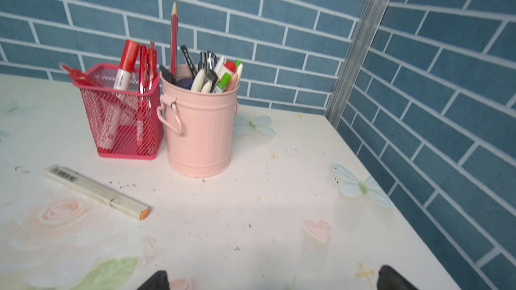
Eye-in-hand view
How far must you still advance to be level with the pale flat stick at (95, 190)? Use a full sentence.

Along the tool axis, the pale flat stick at (95, 190) sits beyond the tool tip by 13.3 centimeters.

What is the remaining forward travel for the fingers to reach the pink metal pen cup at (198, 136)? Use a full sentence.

Along the gripper's pointing direction, the pink metal pen cup at (198, 136) lies ahead of the fingertips by 18.3 centimeters.

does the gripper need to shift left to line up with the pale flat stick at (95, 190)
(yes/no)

yes

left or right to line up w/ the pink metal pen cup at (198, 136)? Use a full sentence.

Relative to the gripper, the pink metal pen cup at (198, 136) is on the left.

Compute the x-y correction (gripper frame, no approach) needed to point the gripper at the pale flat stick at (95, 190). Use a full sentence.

To center the pale flat stick at (95, 190) on the tool axis, the gripper moves 19.8 centimeters to the left and 5.2 centimeters down.

